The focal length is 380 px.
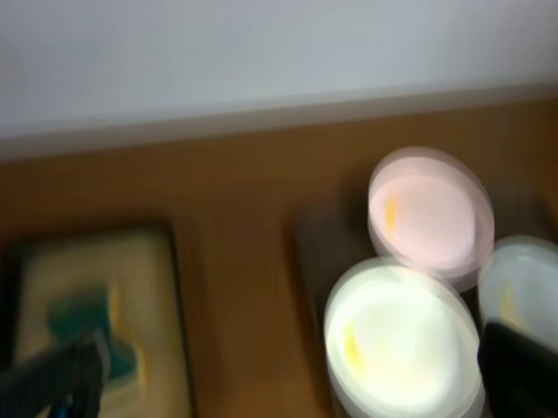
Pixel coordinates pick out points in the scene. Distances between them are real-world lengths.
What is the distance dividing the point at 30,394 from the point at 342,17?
22.63 inches

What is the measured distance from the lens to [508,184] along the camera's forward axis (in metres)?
0.62

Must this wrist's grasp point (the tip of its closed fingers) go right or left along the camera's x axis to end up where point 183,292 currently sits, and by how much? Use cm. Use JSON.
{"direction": "left", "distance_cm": 12.0}

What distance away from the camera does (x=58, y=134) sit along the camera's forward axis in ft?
1.92

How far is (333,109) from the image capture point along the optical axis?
2.239 feet

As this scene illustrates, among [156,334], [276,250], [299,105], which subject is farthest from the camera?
[299,105]

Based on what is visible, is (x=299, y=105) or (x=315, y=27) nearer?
(x=315, y=27)

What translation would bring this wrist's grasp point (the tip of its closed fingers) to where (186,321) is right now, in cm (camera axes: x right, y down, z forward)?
(-11.2, 9.8, 35.2)

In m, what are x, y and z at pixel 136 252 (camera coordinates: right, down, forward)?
(-0.180, 0.055, 0.486)

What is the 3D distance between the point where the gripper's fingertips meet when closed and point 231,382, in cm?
35.9

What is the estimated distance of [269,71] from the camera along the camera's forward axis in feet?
1.91

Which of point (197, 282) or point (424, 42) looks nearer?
point (197, 282)

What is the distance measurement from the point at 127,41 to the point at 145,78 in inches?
2.35

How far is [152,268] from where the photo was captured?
476mm

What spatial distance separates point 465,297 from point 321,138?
13.05 inches

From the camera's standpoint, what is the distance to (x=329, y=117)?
669mm

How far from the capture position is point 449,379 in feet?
1.41

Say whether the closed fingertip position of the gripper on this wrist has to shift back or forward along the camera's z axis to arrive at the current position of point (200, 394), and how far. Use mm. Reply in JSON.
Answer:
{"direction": "forward", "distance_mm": 309}

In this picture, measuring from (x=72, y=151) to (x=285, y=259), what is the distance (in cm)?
35.8

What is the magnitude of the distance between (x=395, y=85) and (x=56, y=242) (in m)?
0.59

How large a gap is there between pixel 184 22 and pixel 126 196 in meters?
0.25

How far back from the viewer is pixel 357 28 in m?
0.56

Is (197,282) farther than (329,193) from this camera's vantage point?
No

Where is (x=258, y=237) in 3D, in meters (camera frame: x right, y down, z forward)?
(-0.027, 0.039, 0.519)

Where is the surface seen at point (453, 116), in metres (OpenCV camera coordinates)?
(0.335, -0.177, 0.705)

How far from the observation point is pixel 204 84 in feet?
1.89

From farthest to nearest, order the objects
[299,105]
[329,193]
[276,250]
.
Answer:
1. [299,105]
2. [329,193]
3. [276,250]
